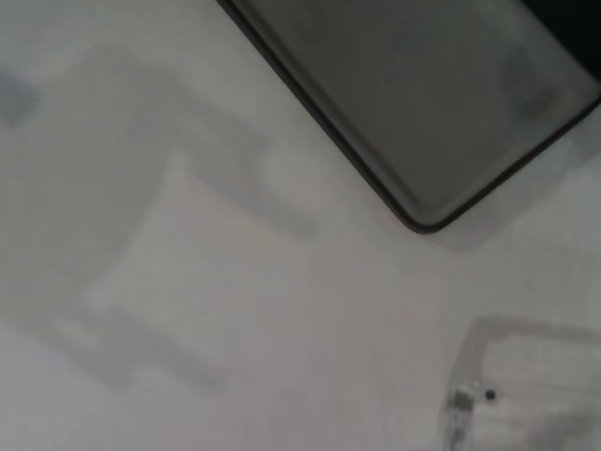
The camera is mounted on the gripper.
Checking: how far is the surface at 369,108 from my camera right now? Use centimetres. Format: JSON
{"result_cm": 22.9}

How far is the surface at 219,66 to the surface at 495,233? Use centimetres. Format: JSON
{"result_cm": 9.7}

So how far away from us is the surface at 219,66 in this picture? Use centimetres. Format: JSON
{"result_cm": 23.6}

Estimate the camera's range to the surface at 495,233. Use centimetres. Format: JSON
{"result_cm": 22.0}

Is it more than 10 cm from the camera to the surface at 305,178? Format: JSON
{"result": true}

Compute the depth of the surface at 124,14 in camera coordinates. Use centimetres. Format: JSON
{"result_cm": 24.0}

How far from the camera would you say the surface at 250,364 is? Use centimetres. Format: JSON
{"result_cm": 22.1}

